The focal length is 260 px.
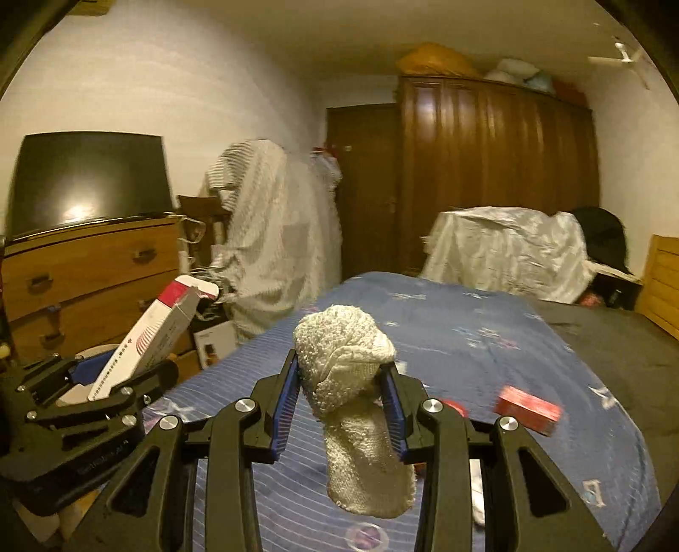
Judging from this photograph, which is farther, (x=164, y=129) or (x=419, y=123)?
(x=419, y=123)

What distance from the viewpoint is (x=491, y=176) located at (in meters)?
1.66

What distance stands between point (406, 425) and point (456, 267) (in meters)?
1.53

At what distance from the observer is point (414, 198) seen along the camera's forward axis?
76.53 inches

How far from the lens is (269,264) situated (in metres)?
1.42

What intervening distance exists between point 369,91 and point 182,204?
2.34 meters

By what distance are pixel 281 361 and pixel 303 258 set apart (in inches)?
49.29

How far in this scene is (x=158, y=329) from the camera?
0.16 metres

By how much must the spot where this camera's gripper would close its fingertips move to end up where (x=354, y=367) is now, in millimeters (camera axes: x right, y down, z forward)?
(5, -6, -27)

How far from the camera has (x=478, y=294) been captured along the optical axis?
1.09 meters

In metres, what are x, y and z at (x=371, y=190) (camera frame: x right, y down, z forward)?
(0.342, -1.048, 2.554)

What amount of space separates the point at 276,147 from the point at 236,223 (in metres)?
0.57

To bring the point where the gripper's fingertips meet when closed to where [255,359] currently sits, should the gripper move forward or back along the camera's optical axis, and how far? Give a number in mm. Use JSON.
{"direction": "forward", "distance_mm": 381}

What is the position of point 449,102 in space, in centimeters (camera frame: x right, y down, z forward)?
(93.0, -159.0, 162.4)

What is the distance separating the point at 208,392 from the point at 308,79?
305.1cm

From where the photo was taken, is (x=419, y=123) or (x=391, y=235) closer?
(x=419, y=123)

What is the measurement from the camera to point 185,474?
0.05 meters

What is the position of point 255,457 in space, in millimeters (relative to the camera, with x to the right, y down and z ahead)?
(-24, 48, 61)

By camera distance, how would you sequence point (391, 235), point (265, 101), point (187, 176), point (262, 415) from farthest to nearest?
point (391, 235) → point (265, 101) → point (187, 176) → point (262, 415)

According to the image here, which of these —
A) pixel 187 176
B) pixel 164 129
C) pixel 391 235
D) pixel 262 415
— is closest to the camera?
pixel 262 415

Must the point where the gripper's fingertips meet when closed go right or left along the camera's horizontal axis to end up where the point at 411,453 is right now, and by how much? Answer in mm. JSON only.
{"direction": "right", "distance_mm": 19}

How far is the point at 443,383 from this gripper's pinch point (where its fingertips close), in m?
0.43

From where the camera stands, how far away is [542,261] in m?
1.20

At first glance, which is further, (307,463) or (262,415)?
(307,463)

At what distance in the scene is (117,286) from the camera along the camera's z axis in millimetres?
669

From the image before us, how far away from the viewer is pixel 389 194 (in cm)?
249.7

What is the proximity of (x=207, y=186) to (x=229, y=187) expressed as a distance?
0.474ft
